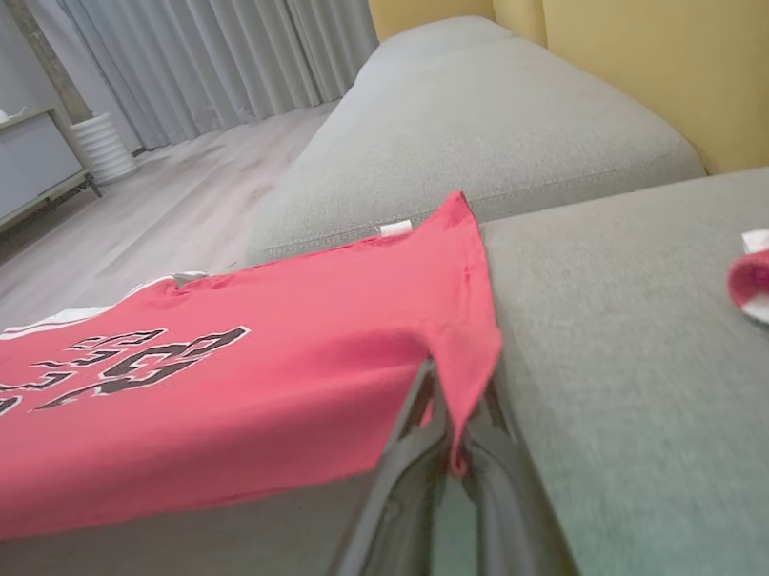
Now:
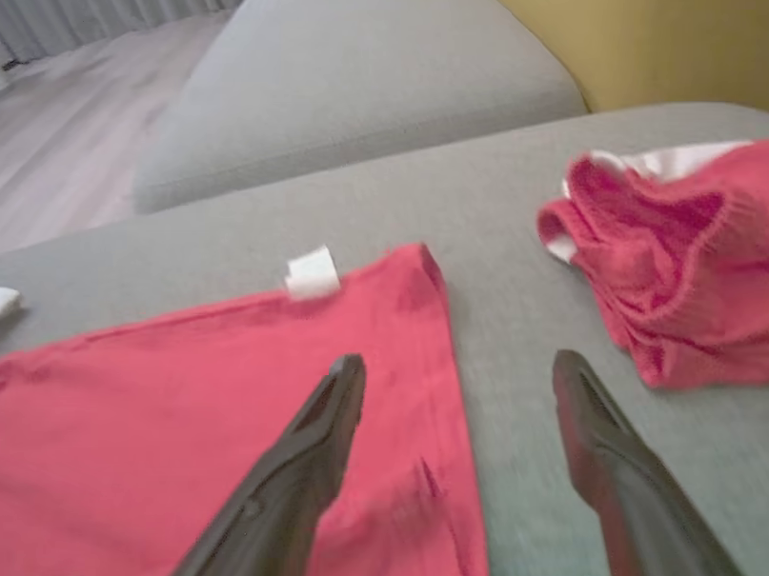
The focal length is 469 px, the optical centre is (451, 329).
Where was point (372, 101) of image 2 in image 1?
[482, 168]
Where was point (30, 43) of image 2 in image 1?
[157, 133]
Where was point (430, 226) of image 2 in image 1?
[579, 284]
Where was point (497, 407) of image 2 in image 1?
[726, 514]
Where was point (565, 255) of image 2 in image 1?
out of view
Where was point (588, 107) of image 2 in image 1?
[707, 169]
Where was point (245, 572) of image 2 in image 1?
on the gripper
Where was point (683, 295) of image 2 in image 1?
out of view
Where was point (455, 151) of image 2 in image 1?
[589, 209]
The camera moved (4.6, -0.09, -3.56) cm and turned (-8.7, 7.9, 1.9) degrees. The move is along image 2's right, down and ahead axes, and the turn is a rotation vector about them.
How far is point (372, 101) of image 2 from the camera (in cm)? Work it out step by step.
Same point in image 1: (482, 168)
Lens distortion: small
Without the rotation = (482, 168) rotated by (8.7, -7.9, -1.9) degrees = (410, 83)
Shift in x = 410 - 372 = 38 px
Pixels from centre = 410 - 451 = -41 px
Depth = (focal length * move right - pixels from centre * move ahead) / shift = (469 * 4.6 - (-41) * (-3.56)) / 38 = (2157.4 - 145.96) / 38 = 2011.44 / 38 = 52.9 cm
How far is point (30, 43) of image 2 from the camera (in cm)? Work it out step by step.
Same point in image 1: (157, 133)
Lens distortion: too large to triangulate
Depth: about 296.5 cm
